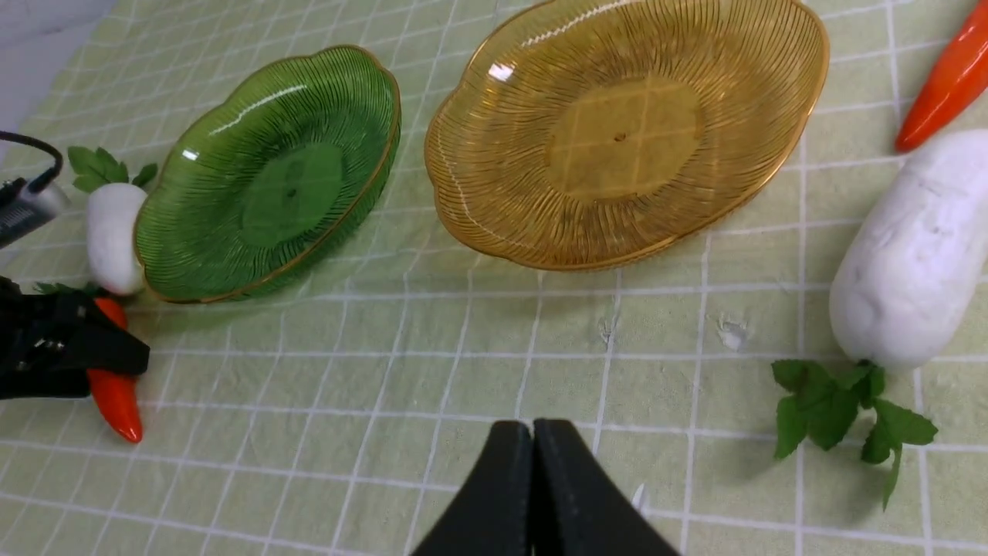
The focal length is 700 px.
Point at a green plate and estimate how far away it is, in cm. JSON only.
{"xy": [275, 171], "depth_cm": 61.9}
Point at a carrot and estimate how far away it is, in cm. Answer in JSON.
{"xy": [955, 86], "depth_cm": 35.9}
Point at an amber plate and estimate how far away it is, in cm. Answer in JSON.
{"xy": [615, 128], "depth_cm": 46.8}
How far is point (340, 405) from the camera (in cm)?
45.1
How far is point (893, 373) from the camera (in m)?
0.321
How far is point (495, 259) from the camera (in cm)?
45.4
